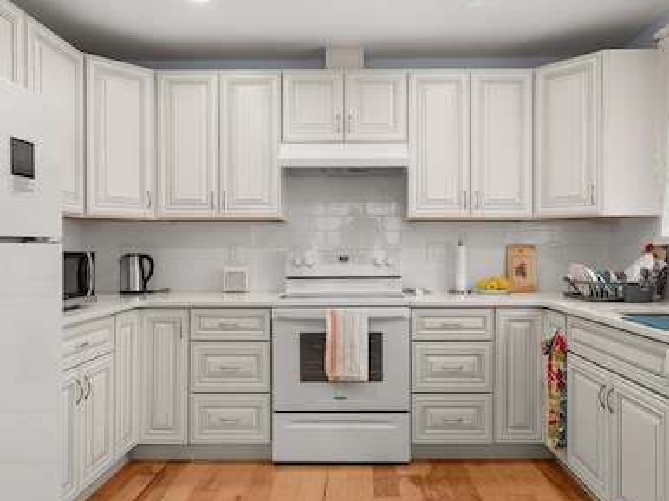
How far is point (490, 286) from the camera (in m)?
3.758
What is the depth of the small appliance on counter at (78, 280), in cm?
323.0
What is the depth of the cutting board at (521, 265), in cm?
381.8
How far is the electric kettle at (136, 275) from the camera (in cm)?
363.5
